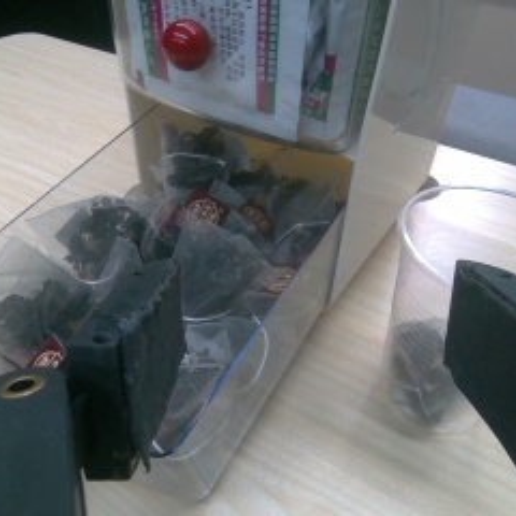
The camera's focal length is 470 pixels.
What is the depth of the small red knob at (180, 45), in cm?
16.0
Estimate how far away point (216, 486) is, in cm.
18.5
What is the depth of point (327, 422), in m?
0.209
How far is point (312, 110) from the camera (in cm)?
17.3
